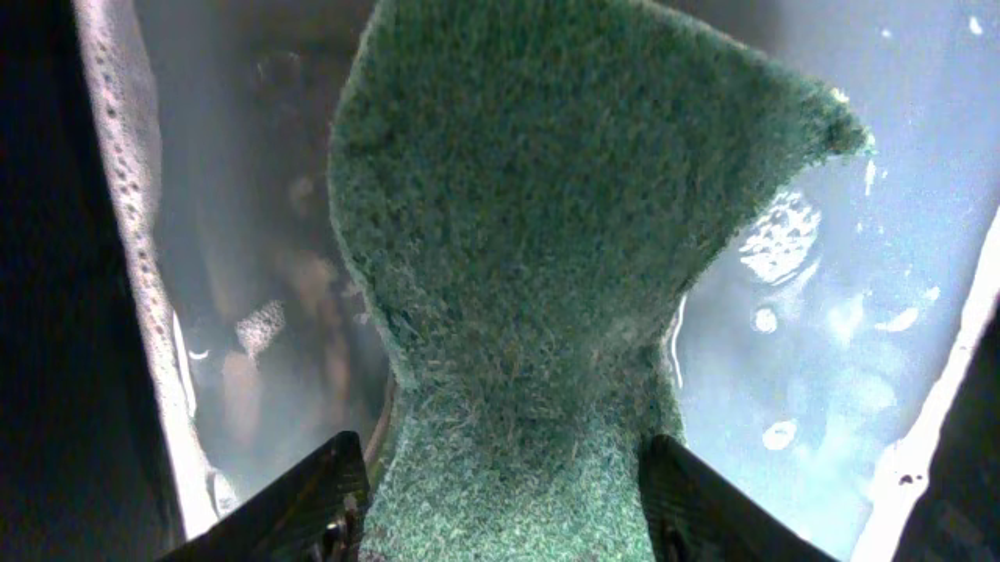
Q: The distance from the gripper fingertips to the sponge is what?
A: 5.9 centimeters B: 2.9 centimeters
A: A
